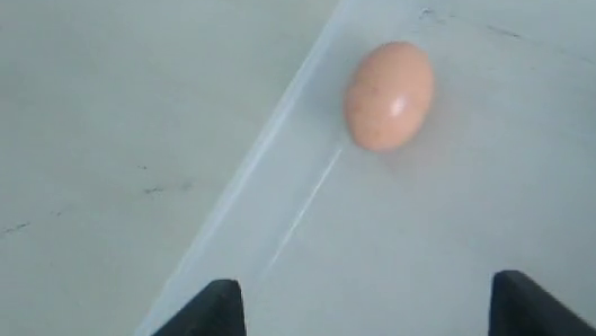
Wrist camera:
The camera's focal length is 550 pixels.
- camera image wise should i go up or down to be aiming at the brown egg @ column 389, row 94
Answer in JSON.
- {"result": "up"}
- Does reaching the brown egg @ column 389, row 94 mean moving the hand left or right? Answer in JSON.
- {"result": "right"}
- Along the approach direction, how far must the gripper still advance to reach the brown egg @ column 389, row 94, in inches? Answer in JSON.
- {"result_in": 6.0}
